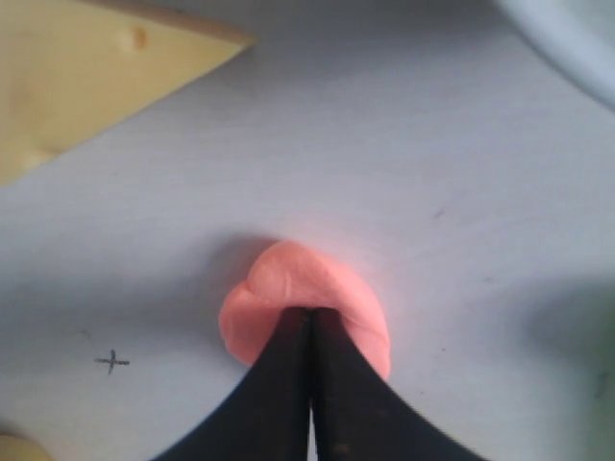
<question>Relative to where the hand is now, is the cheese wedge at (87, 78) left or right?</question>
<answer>left</answer>
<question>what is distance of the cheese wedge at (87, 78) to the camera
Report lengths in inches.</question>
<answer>3.3 inches</answer>
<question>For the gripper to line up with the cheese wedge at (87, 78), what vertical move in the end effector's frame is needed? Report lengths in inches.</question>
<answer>up: 2.6 inches</answer>
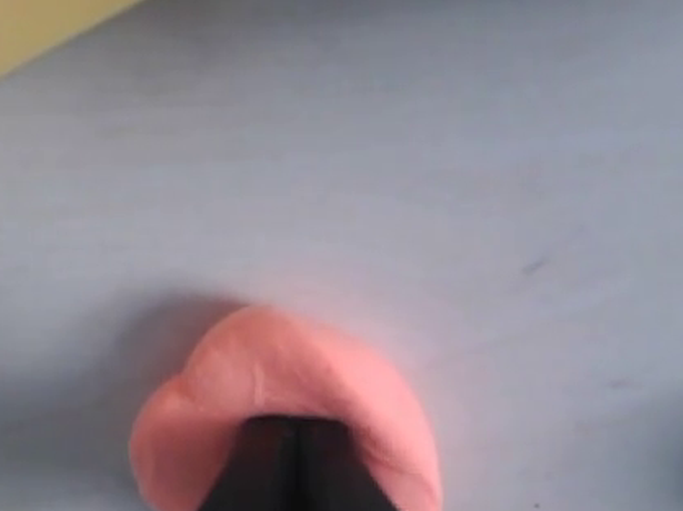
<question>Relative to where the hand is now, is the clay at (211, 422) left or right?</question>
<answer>left</answer>
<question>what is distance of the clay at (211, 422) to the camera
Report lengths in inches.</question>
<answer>4.6 inches</answer>
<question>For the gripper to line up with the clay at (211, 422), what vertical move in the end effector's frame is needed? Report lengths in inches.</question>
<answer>up: 0.4 inches</answer>
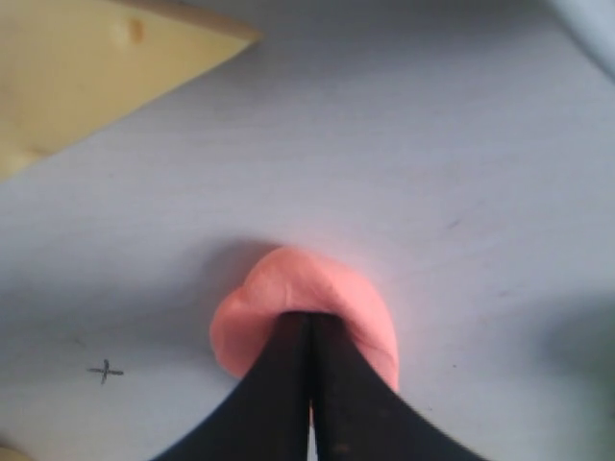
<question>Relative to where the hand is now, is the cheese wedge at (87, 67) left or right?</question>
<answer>left</answer>
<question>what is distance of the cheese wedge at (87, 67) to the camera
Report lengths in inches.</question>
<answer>2.9 inches</answer>
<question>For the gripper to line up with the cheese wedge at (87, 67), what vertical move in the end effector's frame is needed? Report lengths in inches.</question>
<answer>up: 2.7 inches</answer>
